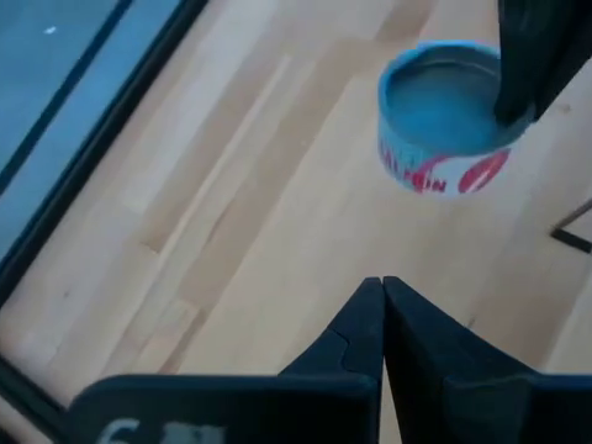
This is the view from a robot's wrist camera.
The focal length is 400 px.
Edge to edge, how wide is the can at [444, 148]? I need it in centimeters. Looks like 6.3 centimeters.
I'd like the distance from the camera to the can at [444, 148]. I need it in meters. I'd say 0.167 meters.
